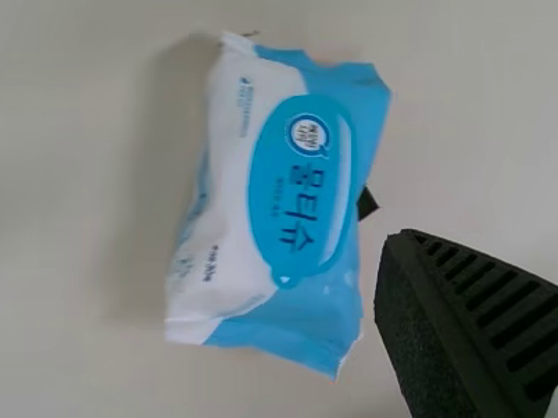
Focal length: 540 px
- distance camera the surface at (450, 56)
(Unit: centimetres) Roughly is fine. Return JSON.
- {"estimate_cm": 32}
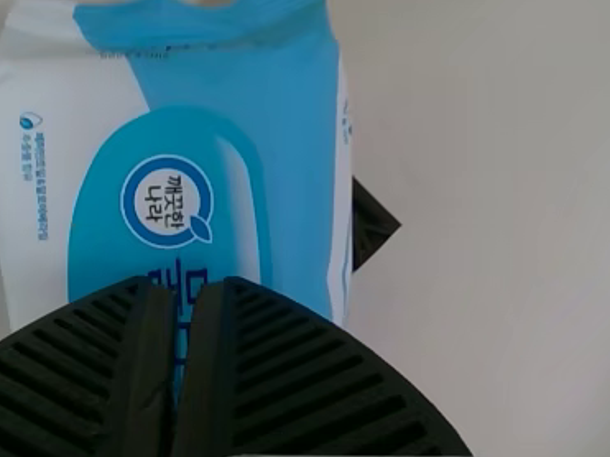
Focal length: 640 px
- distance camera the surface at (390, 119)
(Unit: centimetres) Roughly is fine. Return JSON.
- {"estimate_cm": 18}
